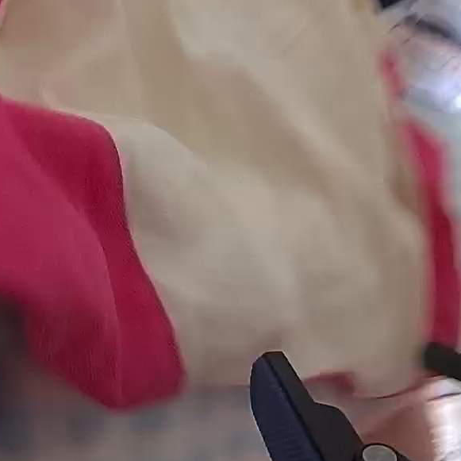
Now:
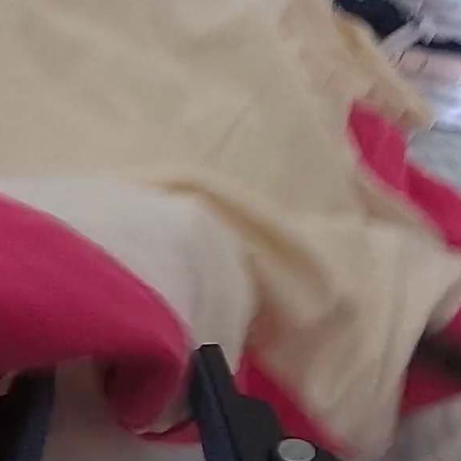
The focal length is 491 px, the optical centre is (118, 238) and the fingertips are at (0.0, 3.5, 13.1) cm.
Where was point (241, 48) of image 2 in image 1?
out of view
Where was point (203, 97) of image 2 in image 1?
[278, 10]
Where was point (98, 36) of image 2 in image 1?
out of view
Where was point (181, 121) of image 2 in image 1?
[263, 23]
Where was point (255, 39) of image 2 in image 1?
out of view
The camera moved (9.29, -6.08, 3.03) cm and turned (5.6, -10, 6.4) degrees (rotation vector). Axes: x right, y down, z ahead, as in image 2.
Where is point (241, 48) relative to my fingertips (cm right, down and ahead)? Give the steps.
Match in image 1: out of view, so can't triangulate
Estimated depth ≈ 24.8 cm
Right of the camera ≈ 6.7 cm
Down from the camera ≈ -10.4 cm
From the fingertips = (right, down, depth) − fingertips = (6.7, -10.4, 24.8) − (0.0, 3.5, 13.1) = (6.7, -13.9, 11.7) cm
Would closing now pinch that exact spot? no
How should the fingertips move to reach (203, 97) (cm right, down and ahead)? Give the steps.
Match in image 1: (278, 10)
Lens distortion: too large to triangulate
Estimated depth ≈ 24.2 cm
Right of the camera ≈ 4.4 cm
Down from the camera ≈ -7.3 cm
From the fingertips = (right, down, depth) − fingertips = (4.4, -7.3, 24.2) − (0.0, 3.5, 13.1) = (4.4, -10.8, 11.1) cm
Would closing now pinch that exact spot? no
